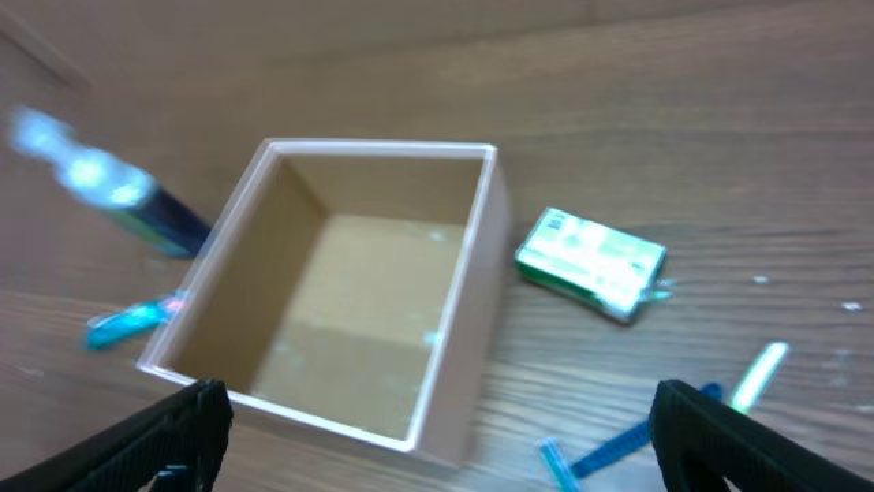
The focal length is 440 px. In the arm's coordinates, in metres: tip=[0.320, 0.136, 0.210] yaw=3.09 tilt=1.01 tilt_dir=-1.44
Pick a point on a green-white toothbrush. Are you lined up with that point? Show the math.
Green-white toothbrush: pixel (754, 376)
Going straight down, the gripper lands at: (527, 479)
Error right in the picture ≈ 0.143 m
Error up in the picture ≈ 0.054 m
Picture right, in the arm's axes = (cos(yaw), sin(yaw)) = (cos(3.09), sin(3.09)) = (-0.999, 0.052)
Picture up, in the arm's axes = (-sin(yaw), cos(yaw)) = (-0.052, -0.999)
Move = error right × picture right + error up × picture up = 0.143 × (-0.999, 0.052) + 0.054 × (-0.052, -0.999) = (-0.146, -0.047) m
Target = tip + move = (0.320, 0.136) + (-0.146, -0.047) = (0.174, 0.089) m
Distance to move = √((-0.146)² + (-0.047)²) = 0.153 m
Lined up (within 0.02 m)? 0.153 ≥ 0.02, so no
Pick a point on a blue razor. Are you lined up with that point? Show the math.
Blue razor: pixel (601, 451)
Going straight down, the gripper lands at: (527, 479)
Error right in the picture ≈ 0.047 m
Error up in the picture ≈ 0.014 m
Picture right, in the arm's axes = (cos(yaw), sin(yaw)) = (cos(3.09), sin(3.09)) = (-0.999, 0.052)
Picture up, in the arm's axes = (-sin(yaw), cos(yaw)) = (-0.052, -0.999)
Move = error right × picture right + error up × picture up = 0.047 × (-0.999, 0.052) + 0.014 × (-0.052, -0.999) = (-0.048, -0.012) m
Target = tip + move = (0.320, 0.136) + (-0.048, -0.012) = (0.272, 0.124) m
Distance to move = √((-0.048)² + (-0.012)²) = 0.049 m
Lined up (within 0.02 m)? 0.049 ≥ 0.02, so no
